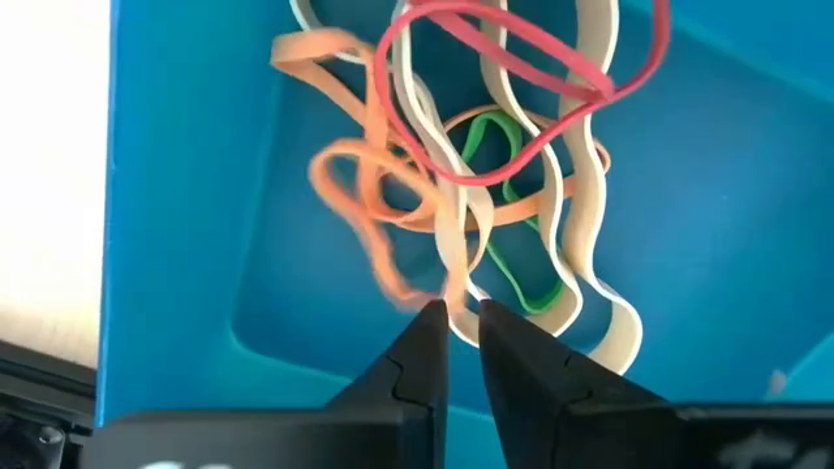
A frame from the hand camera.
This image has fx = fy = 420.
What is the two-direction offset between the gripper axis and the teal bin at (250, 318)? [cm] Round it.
It's 8 centimetres to the left and 3 centimetres down in the gripper's frame.
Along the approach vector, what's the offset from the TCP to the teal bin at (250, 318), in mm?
Still 48 millimetres.
